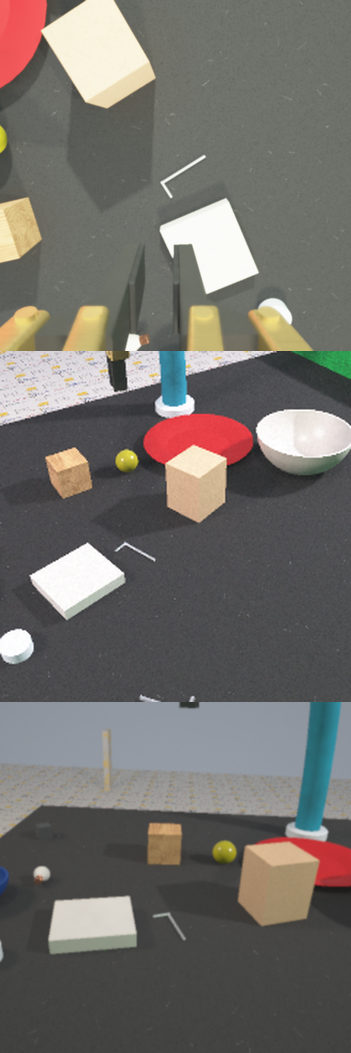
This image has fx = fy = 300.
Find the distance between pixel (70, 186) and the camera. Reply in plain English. The estimated depth of pixel (70, 186) from the camera is 38.9 centimetres.
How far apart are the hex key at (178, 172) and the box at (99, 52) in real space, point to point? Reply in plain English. The distance from the hex key at (178, 172) to the box at (99, 52) is 17.0 centimetres.
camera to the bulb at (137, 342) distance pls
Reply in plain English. The depth of the bulb at (137, 342) is 40.5 centimetres.
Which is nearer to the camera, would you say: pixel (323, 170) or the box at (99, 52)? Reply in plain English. Looking at pixel (323, 170) and the box at (99, 52), the camera sits closer to the box at (99, 52).
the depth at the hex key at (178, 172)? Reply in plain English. The hex key at (178, 172) appears at a camera distance of 38.4 centimetres.
